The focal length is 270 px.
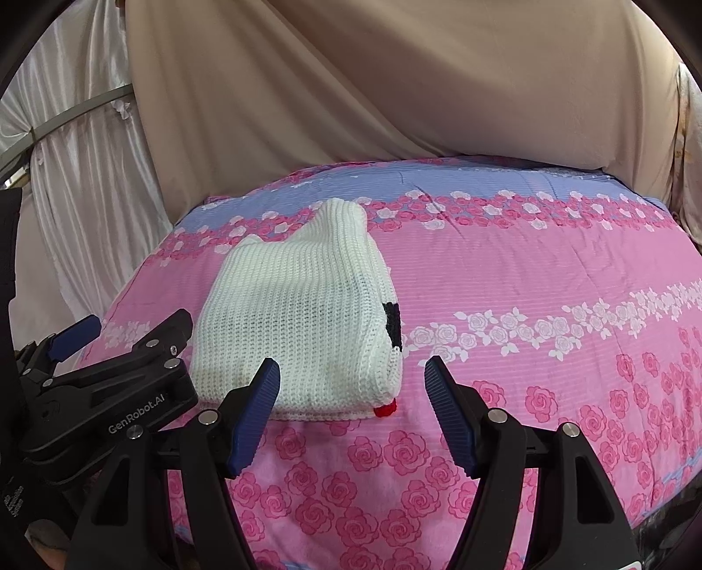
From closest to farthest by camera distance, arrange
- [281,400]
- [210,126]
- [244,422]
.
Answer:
1. [244,422]
2. [281,400]
3. [210,126]

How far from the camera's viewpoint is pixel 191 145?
0.553 meters

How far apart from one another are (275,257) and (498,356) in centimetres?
26.3

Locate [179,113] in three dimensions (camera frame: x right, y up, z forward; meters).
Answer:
(-0.446, 0.459, 0.472)

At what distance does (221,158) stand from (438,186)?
564mm

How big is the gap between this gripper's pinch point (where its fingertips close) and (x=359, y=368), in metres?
0.058

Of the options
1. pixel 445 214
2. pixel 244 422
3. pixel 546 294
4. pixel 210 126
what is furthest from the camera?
pixel 210 126

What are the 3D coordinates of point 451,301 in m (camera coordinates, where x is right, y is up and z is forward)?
(0.113, -0.009, 0.306)

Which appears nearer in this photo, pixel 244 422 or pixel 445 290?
pixel 244 422

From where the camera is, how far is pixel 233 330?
0.239 meters

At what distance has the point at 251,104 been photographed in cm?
51.5

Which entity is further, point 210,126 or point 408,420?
point 210,126

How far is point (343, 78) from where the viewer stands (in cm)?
47.4

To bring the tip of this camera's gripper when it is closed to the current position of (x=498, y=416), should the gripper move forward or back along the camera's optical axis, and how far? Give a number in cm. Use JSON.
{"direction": "back", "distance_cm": 5.5}

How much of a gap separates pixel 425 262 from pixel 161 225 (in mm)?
682

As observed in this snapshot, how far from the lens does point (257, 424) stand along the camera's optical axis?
0.087m

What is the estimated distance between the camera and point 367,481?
7.40 inches

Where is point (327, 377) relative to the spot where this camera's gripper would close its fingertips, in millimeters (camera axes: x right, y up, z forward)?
(-22, -27, 72)

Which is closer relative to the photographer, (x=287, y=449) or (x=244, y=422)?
(x=244, y=422)

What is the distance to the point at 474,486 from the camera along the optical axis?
16.7 centimetres

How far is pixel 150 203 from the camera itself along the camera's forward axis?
21.30 inches

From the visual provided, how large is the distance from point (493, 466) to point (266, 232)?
19.58 inches

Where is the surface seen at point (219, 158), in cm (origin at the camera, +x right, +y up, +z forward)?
(-37.0, 37.1, 61.5)

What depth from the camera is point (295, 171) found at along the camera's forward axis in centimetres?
69.0

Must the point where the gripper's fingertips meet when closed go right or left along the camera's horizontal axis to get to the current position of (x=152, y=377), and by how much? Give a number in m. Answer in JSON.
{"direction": "left", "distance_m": 0.075}

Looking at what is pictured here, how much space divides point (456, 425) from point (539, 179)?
0.639 m

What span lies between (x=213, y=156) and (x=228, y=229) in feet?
0.911
